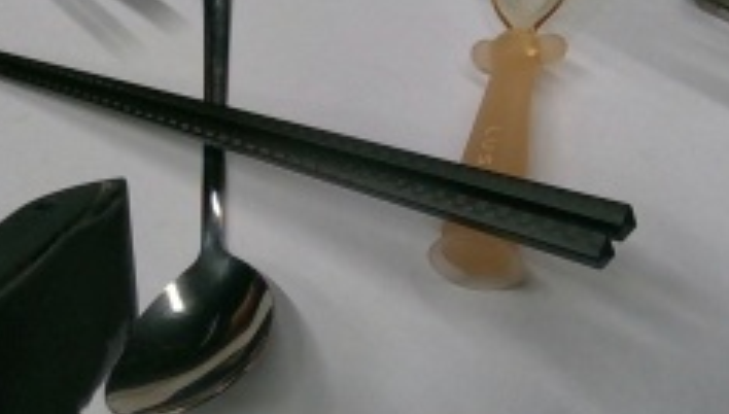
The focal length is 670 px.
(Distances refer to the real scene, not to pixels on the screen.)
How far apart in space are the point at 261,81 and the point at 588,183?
10.5 centimetres

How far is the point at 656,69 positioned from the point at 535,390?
0.336 ft

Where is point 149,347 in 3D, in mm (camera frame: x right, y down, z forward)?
(-43, 28, 140)

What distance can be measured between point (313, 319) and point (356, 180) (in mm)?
34

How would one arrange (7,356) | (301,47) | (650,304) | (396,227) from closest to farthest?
(7,356) → (650,304) → (396,227) → (301,47)

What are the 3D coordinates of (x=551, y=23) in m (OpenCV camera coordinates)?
(0.059, -0.058, 0.206)

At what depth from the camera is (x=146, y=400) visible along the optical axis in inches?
5.25

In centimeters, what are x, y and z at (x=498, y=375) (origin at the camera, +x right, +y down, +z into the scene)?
(2.8, 3.5, 14.2)

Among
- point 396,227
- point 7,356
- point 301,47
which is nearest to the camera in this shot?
point 7,356

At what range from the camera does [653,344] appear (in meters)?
0.140

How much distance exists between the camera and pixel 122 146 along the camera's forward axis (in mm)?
204

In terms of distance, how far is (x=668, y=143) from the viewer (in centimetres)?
17.1

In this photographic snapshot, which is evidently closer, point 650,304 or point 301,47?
point 650,304

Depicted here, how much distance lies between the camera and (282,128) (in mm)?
170

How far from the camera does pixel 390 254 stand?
0.540 ft

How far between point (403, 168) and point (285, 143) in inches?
1.31

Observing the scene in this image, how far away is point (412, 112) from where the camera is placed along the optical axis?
0.192 m

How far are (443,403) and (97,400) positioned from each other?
0.076 meters

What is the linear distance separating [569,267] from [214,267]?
83 millimetres

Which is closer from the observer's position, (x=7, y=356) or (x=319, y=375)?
(x=7, y=356)

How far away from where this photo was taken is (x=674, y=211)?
15.8 centimetres

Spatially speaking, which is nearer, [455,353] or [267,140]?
[455,353]

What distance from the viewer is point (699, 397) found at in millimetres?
133
